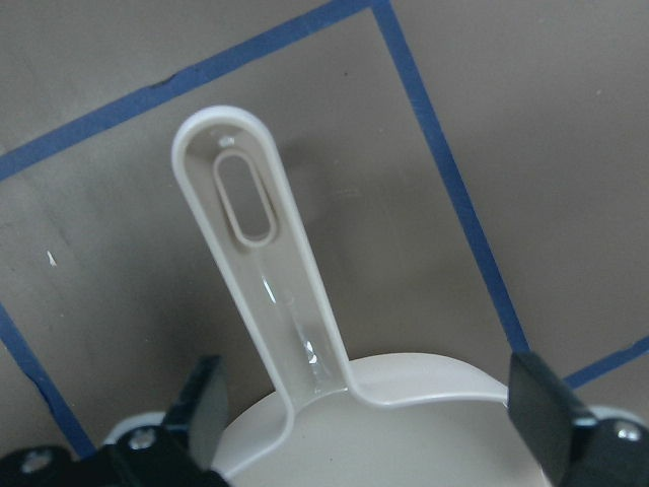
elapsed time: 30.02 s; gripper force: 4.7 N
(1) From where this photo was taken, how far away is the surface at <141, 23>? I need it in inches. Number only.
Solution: 8.6
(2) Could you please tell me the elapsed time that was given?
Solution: 30.02 s
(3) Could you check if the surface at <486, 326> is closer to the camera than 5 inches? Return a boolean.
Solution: false
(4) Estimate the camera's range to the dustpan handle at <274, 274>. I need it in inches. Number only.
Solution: 9.6
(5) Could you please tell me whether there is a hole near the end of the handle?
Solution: Yes, there is.
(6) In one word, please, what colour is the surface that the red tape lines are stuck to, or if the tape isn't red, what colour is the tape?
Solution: Blue
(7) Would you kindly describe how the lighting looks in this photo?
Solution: The lighting is rather dim and muted, with a few small highlights on the shiny plastic.
